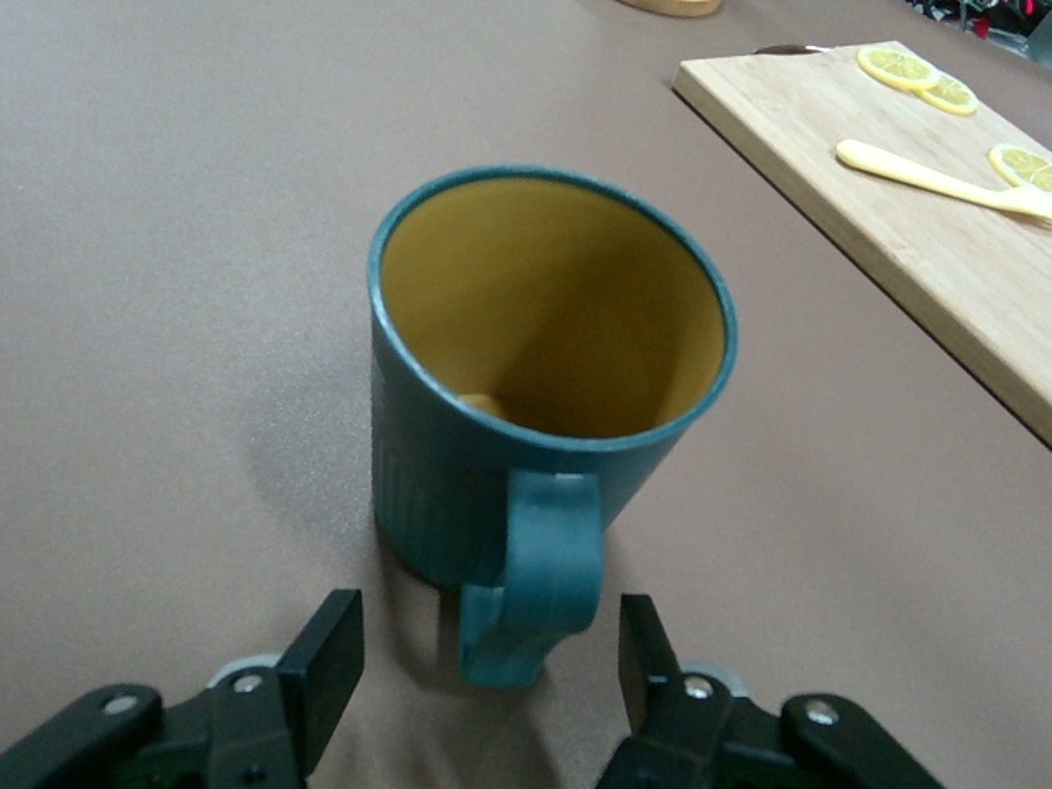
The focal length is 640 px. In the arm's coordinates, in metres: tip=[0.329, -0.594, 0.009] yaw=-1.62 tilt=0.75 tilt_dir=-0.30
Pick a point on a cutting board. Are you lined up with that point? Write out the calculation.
Cutting board: at (965, 267)
Where the gripper would land if lowered straight down: (491, 642)
Gap right in the image ≈ 0.246 m
Gap up in the image ≈ 0.202 m
Image right, in the arm's axes = (cos(yaw), sin(yaw)) = (cos(-1.62), sin(-1.62)) = (-0.049, -0.999)
Image up, in the arm's axes = (-sin(yaw), cos(yaw)) = (0.999, -0.049)
Move = gap right · image right + gap up · image up = 0.246 · (-0.049, -0.999) + 0.202 · (0.999, -0.049) = (0.190, -0.256) m
Target = tip + move = (0.329, -0.594) + (0.190, -0.256) = (0.519, -0.850) m
Distance to move = √(0.190² + (-0.256)²) = 0.319 m
Lined up (within 0.02 m)? 0.319 ≥ 0.02, so no
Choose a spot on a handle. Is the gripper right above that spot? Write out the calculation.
Handle: at (857, 155)
Where the gripper would land if lowered straight down: (491, 642)
Gap right in the image ≈ 0.204 m
Gap up in the image ≈ 0.278 m
Image right, in the arm's axes = (cos(yaw), sin(yaw)) = (cos(-1.62), sin(-1.62)) = (-0.049, -0.999)
Image up, in the arm's axes = (-sin(yaw), cos(yaw)) = (0.999, -0.049)
Move = gap right · image right + gap up · image up = 0.204 · (-0.049, -0.999) + 0.278 · (0.999, -0.049) = (0.268, -0.217) m
Target = tip + move = (0.329, -0.594) + (0.268, -0.217) = (0.597, -0.811) m
Distance to move = √(0.268² + (-0.217)²) = 0.345 m
Lined up (within 0.02 m)? 0.345 ≥ 0.02, so no
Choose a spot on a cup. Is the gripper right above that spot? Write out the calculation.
Cup: at (556, 329)
Where the gripper would land if lowered straight down: (491, 642)
Gap right in the image ≈ 0.014 m
Gap up in the image ≈ 0.090 m
Image right, in the arm's axes = (cos(yaw), sin(yaw)) = (cos(-1.62), sin(-1.62)) = (-0.049, -0.999)
Image up, in the arm's axes = (-sin(yaw), cos(yaw)) = (0.999, -0.049)
Move = gap right · image right + gap up · image up = 0.014 · (-0.049, -0.999) + 0.090 · (0.999, -0.049) = (0.089, -0.018) m
Target = tip + move = (0.329, -0.594) + (0.089, -0.018) = (0.418, -0.612) m
Distance to move = √(0.089² + (-0.018)²) = 0.091 m
Lined up (within 0.02 m)? 0.091 ≥ 0.02, so no
